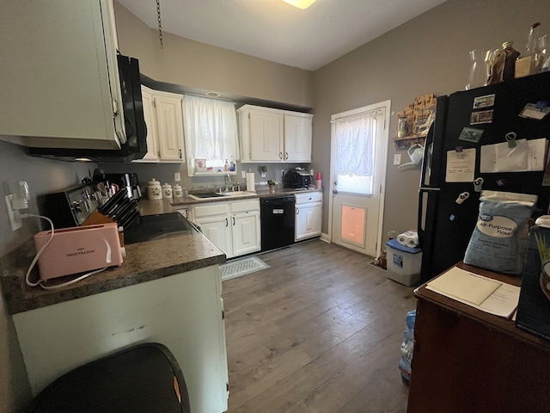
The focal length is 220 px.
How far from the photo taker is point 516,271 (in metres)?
0.97

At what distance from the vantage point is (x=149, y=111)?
101 inches

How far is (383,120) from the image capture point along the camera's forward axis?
2824mm

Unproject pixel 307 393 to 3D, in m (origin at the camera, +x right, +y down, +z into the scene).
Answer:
(0.19, 1.11, 1.31)

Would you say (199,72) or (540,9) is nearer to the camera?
(540,9)

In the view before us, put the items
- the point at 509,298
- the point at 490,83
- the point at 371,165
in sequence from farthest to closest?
the point at 371,165 → the point at 490,83 → the point at 509,298

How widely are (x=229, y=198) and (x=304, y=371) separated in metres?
2.06

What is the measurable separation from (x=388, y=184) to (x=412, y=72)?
128 centimetres

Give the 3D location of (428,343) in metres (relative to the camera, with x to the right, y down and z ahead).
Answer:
(0.62, 0.55, 0.88)

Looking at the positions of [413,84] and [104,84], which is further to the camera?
[413,84]

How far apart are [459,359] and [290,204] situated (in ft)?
9.01

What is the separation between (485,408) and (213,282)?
1077 mm

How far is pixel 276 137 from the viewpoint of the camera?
3.56 meters

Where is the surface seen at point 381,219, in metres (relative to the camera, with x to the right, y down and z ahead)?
(1.45, 0.18, 2.98)

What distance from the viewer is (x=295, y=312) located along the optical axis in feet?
6.59

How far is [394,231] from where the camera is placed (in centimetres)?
285

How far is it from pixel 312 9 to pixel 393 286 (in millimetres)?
3017

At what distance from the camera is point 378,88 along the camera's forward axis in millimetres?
2838

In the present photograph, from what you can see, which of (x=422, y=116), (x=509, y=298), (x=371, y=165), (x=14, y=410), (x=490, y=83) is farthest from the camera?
(x=371, y=165)

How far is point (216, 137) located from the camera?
10.7ft

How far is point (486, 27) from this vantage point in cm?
194

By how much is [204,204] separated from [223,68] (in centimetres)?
184

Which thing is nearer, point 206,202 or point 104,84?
point 104,84
